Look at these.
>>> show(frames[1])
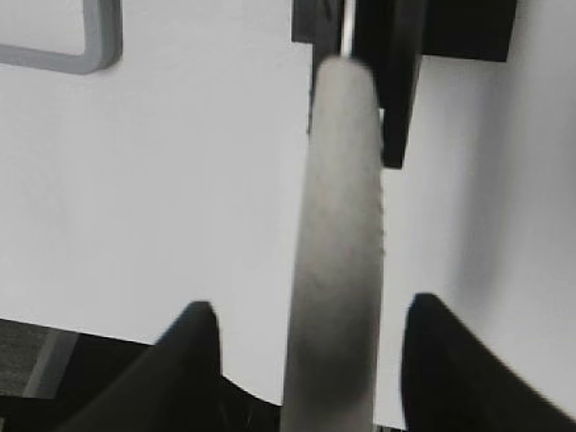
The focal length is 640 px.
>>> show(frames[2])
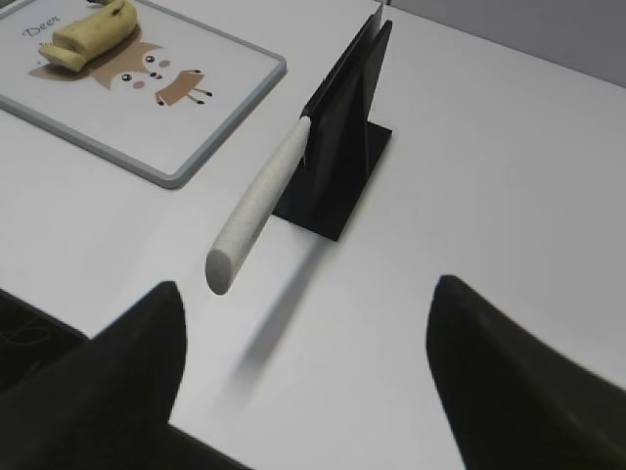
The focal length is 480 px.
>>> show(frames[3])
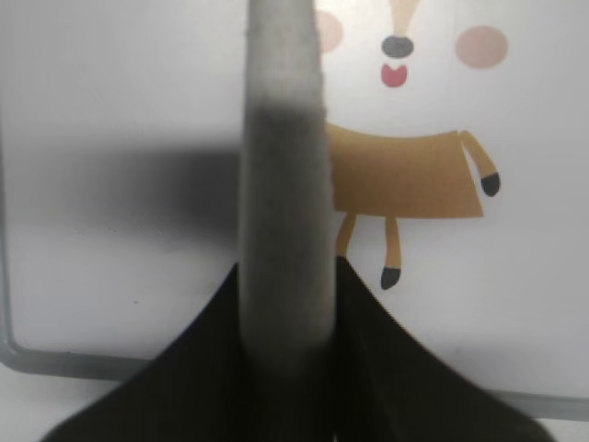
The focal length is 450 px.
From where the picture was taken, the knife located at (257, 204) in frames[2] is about 11.3 in away.
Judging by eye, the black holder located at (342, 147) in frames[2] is 17.0 in from the camera.
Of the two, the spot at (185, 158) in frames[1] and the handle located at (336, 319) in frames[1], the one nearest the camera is the handle located at (336, 319) in frames[1].
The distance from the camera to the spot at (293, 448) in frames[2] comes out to 12.7 in.
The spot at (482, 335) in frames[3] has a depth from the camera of 5.5 in.
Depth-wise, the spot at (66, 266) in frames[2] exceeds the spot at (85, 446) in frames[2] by 12.2 in.
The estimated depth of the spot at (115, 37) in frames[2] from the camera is 20.3 in.
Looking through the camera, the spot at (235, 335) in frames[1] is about 12.5 in away.
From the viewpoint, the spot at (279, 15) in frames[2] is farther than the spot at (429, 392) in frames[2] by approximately 10.2 in.
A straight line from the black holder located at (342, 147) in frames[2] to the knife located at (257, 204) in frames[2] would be 6.5 in long.
